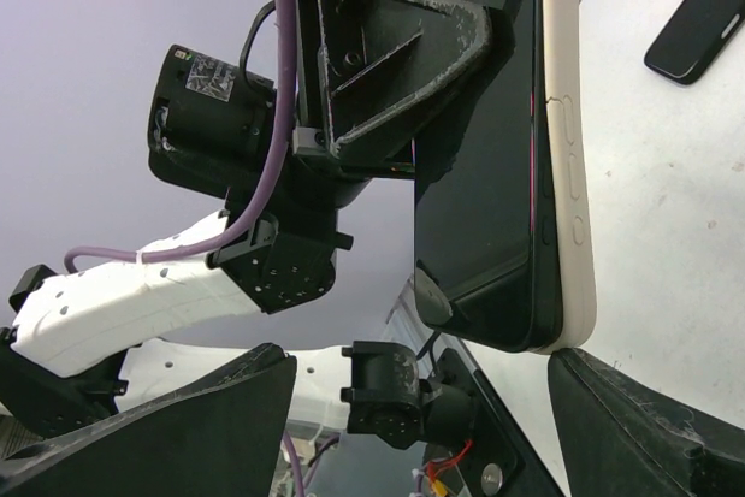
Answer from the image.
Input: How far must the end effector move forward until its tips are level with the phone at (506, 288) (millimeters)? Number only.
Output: 12
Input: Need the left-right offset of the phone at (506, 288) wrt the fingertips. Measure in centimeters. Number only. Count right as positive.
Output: +2.5
